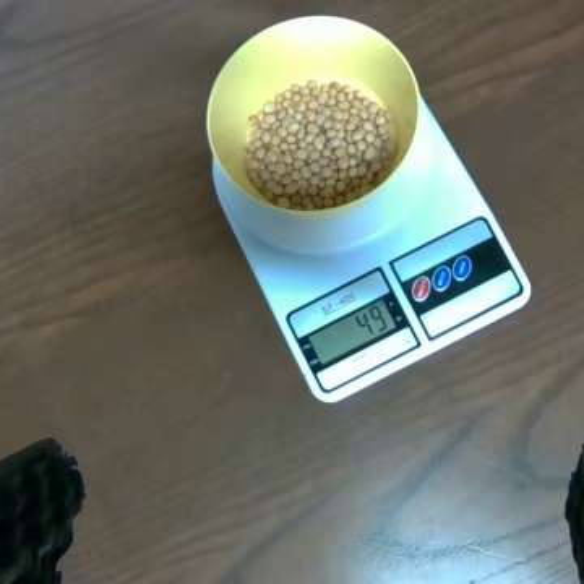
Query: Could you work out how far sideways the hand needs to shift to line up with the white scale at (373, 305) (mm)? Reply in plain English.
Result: It's 29 mm right.
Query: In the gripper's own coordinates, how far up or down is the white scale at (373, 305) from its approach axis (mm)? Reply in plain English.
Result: Shift 80 mm down.
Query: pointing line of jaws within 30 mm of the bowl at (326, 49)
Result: no
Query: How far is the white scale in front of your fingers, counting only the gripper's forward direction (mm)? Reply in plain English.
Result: That'd be 221 mm.
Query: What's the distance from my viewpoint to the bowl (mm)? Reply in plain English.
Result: Depth: 315 mm.
